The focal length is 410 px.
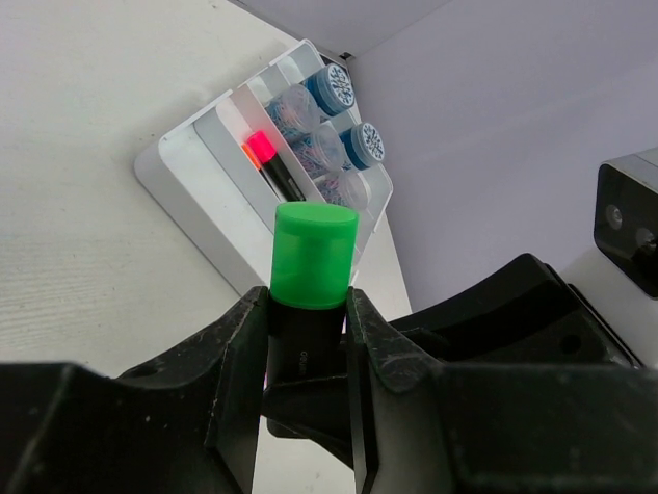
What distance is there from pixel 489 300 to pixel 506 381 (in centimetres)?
14.3

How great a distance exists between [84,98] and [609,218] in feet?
1.245

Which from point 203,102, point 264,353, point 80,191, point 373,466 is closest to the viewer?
point 373,466

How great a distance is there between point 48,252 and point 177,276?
10.5 centimetres

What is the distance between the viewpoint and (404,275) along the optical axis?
2.587 feet

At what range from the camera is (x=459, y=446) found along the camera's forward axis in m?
0.035

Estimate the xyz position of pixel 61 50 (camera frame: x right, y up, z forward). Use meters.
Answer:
(-0.221, 0.162, 0.332)

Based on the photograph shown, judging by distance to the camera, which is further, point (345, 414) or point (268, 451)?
point (268, 451)

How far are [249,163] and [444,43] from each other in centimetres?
49.5

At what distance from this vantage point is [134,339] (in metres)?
0.321

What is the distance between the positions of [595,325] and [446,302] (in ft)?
0.178

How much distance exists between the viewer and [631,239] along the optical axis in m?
0.152

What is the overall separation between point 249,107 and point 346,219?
39.2cm

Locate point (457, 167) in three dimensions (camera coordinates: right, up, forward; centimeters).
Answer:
(22.8, 13.9, 72.3)

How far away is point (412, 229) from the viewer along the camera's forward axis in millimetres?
777

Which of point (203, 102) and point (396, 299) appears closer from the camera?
point (203, 102)

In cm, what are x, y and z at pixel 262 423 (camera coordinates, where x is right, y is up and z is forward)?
(-6.6, -17.5, 40.0)

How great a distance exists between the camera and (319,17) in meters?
0.671

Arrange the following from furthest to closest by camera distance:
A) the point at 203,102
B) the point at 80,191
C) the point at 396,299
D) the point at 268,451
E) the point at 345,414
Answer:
the point at 396,299, the point at 203,102, the point at 268,451, the point at 80,191, the point at 345,414

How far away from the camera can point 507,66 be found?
668 mm

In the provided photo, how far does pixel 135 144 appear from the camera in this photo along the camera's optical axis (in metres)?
0.366

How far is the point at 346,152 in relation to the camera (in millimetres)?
588

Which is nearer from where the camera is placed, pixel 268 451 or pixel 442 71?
pixel 268 451
